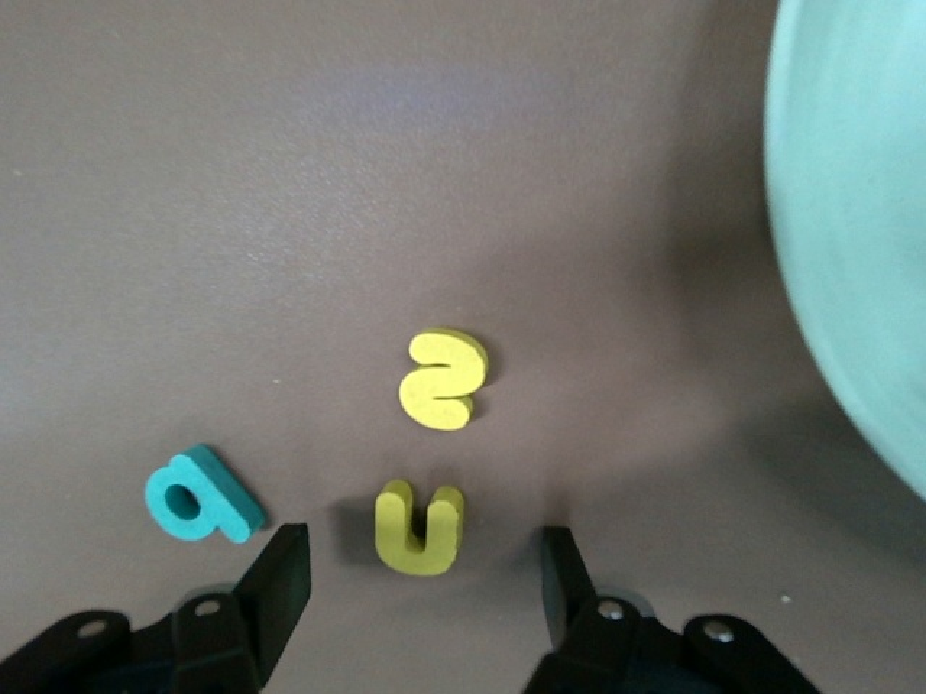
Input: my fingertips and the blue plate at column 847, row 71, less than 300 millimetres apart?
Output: Yes.
